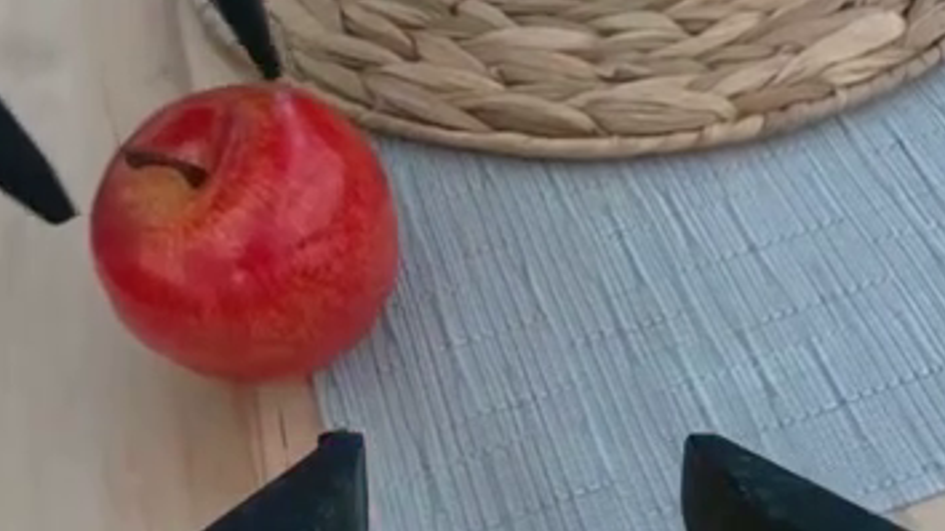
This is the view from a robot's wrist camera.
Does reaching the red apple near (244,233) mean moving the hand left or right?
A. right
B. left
B
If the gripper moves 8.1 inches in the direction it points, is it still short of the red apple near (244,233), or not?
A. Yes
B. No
B
